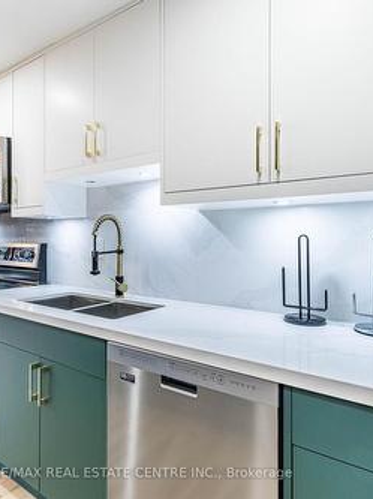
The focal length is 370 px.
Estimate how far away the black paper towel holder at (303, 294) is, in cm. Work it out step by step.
Edge pixels: (304, 233), (304, 325)
True size ~ 35.5 cm
Size in pixels = 325 - 233 = 92 px
Distance from the camera = focal length * true size / size in pixels = 370 * 35.5 / 92 = 142.8 cm
